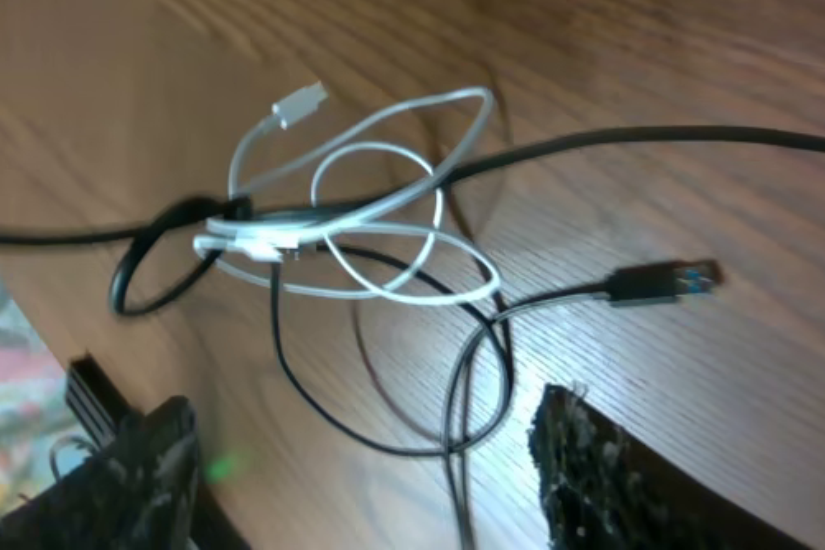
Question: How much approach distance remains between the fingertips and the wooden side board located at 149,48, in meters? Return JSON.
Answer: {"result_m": 0.40}

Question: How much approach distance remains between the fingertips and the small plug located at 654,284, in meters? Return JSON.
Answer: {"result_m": 0.13}

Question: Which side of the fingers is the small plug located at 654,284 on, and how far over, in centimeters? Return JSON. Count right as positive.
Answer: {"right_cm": 13}

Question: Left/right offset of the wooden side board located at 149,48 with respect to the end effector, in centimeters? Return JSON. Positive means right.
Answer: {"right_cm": -17}

